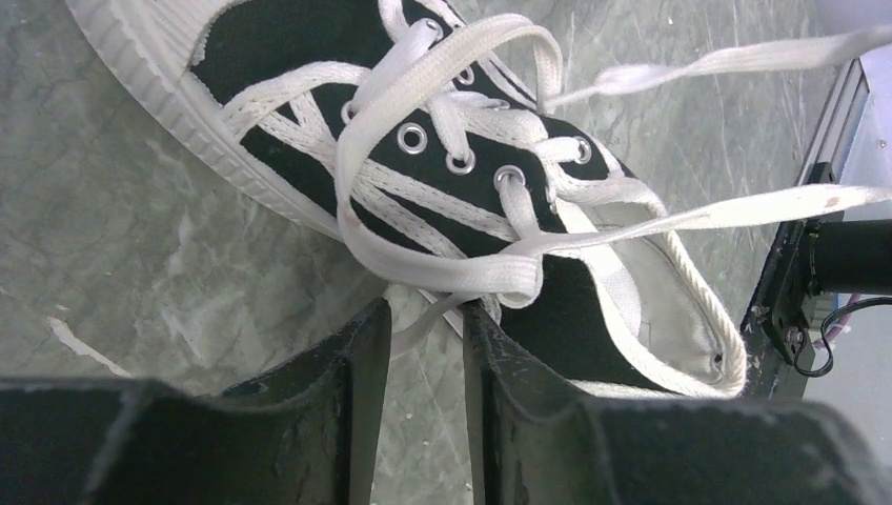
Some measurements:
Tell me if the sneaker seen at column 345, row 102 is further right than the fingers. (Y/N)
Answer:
N
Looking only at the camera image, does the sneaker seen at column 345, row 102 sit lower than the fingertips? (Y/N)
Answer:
N.
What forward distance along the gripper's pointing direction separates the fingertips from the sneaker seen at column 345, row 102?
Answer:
2.4 cm along the approach axis.
